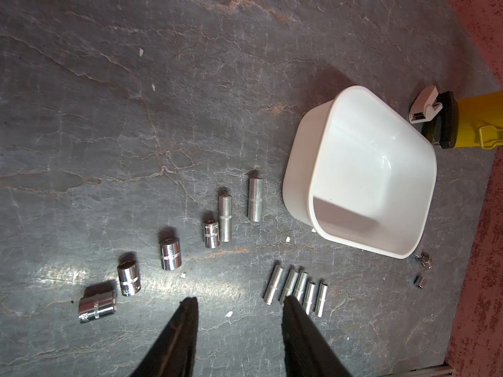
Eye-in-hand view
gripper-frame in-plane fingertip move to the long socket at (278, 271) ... 5.1 cm to the right; 13.1 cm down
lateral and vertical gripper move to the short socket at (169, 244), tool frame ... 6.7 cm to the left; 5.0 cm down
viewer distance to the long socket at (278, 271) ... 27.9 cm
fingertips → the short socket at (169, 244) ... 12.8 cm
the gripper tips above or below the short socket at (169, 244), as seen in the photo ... below
